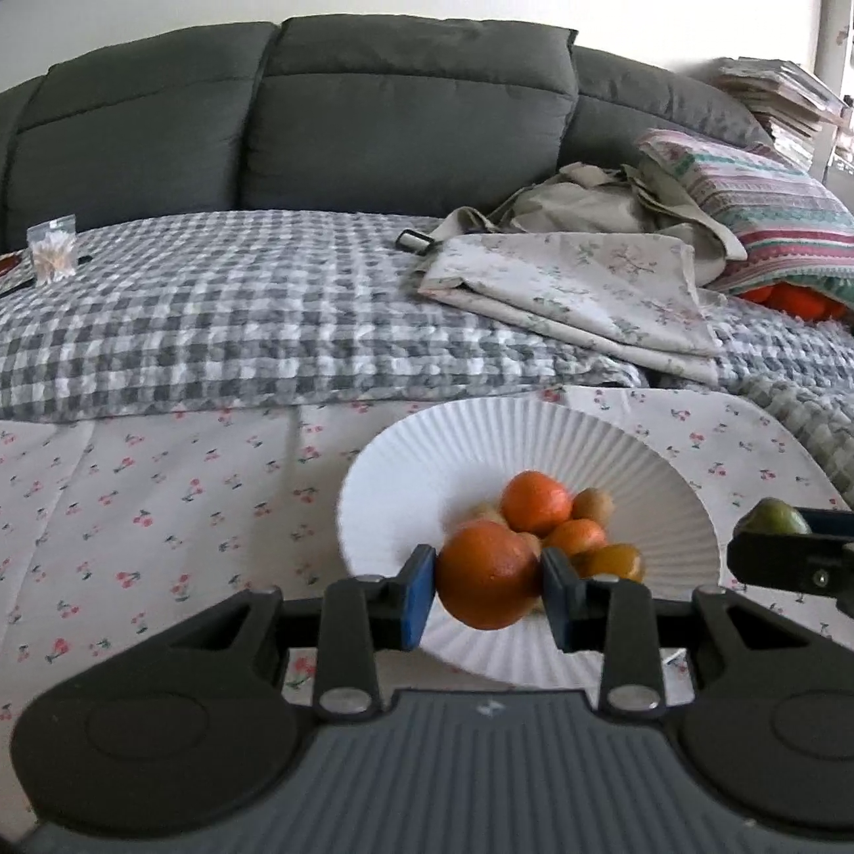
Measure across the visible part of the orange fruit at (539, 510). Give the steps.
Physical size ≈ 3.8 cm
Edge pixels: (515, 476), (553, 529)
Size in pixels = √((553 - 515)² + (529 - 476)²) = 65 px
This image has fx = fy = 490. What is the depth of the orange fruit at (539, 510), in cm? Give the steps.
Depth = focal length × physical size / size in pixels = 490 × 3.8 / 65 = 28.6 cm
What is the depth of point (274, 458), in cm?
31.9
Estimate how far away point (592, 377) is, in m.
0.412
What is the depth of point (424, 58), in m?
0.676
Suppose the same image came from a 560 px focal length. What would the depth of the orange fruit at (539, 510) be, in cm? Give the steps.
Depth = focal length × physical size / size in pixels = 560 × 3.8 / 65 = 32.7 cm
